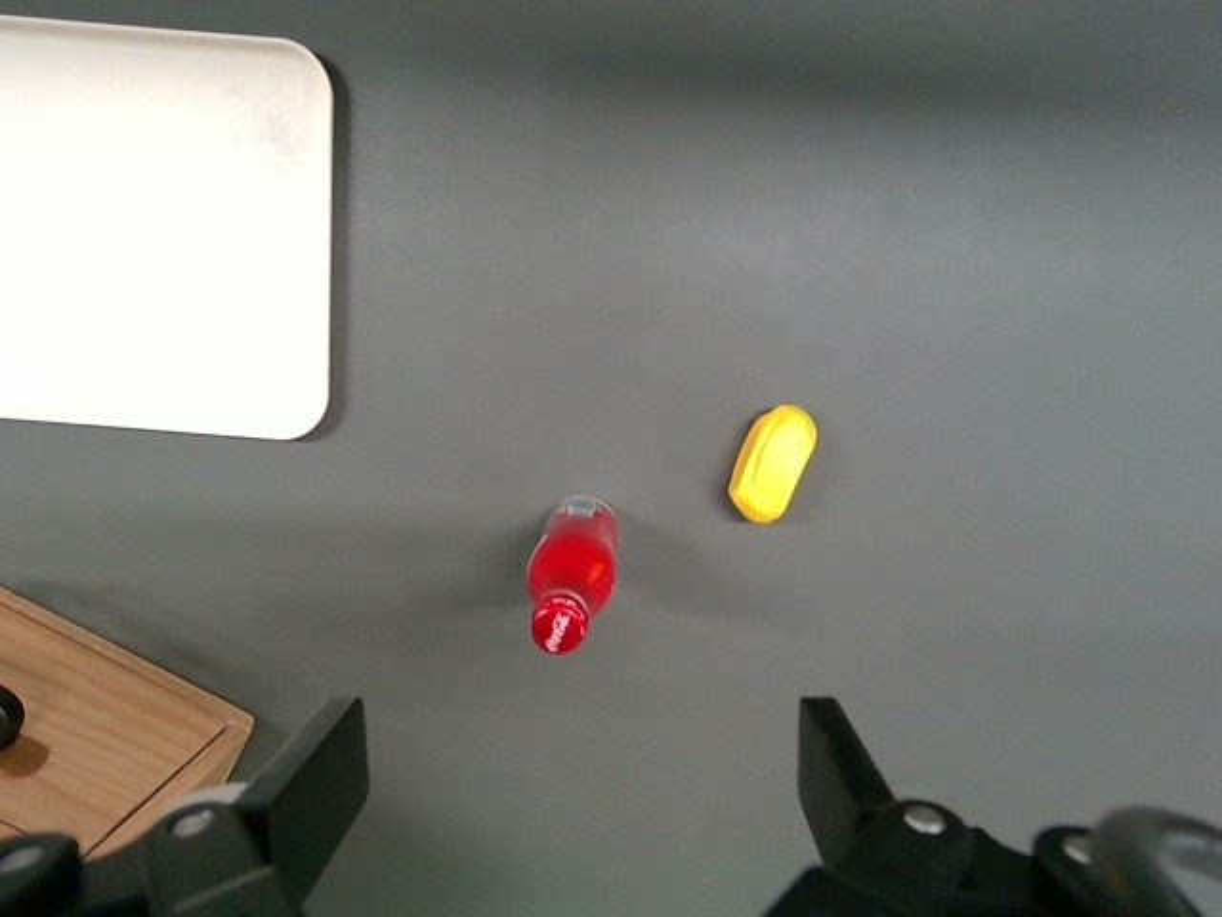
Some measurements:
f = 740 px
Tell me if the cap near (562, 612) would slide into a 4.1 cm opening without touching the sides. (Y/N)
Y
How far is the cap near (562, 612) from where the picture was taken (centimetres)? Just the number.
36.3
